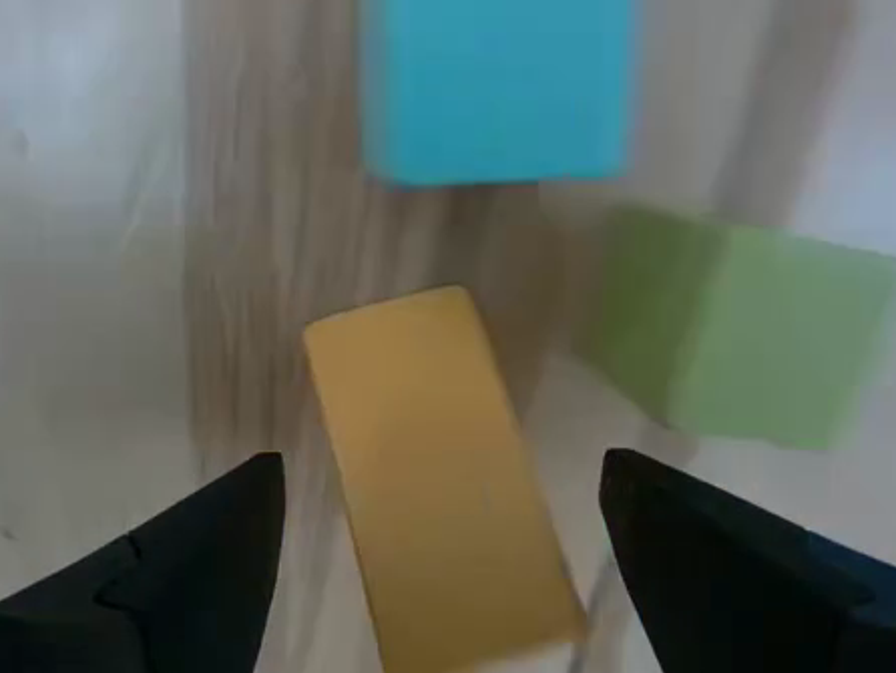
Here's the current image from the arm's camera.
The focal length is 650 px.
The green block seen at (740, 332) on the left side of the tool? No
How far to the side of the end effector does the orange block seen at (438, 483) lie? 0.002 m to the left
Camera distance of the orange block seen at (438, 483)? About 0.093 m
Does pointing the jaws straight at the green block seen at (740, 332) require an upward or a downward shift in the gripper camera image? Up
